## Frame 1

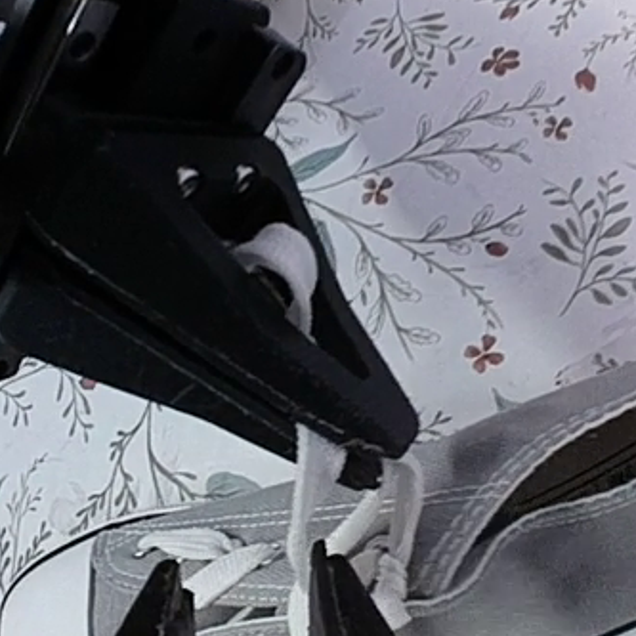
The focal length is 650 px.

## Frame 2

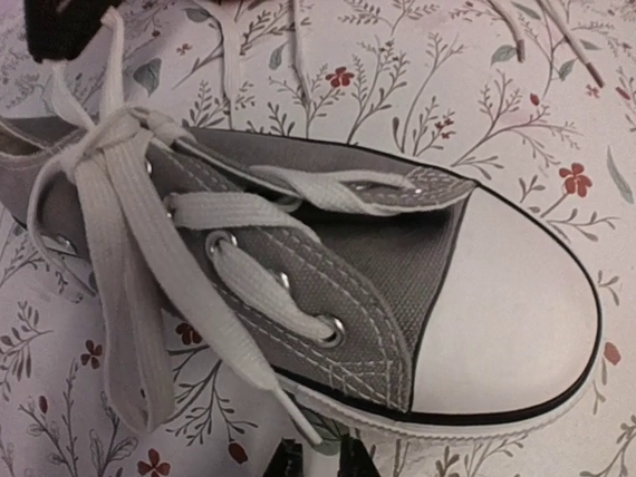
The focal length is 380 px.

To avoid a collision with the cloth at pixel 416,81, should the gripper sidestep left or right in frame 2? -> Left
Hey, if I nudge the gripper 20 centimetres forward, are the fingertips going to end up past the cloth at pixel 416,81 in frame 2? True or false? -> True
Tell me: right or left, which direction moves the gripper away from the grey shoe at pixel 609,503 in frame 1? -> Left
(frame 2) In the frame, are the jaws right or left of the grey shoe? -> Left
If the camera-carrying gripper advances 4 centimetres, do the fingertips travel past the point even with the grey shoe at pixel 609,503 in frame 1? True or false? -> True
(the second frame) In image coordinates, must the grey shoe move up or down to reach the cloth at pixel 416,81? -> Up
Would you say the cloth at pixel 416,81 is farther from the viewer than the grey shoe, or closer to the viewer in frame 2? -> Farther
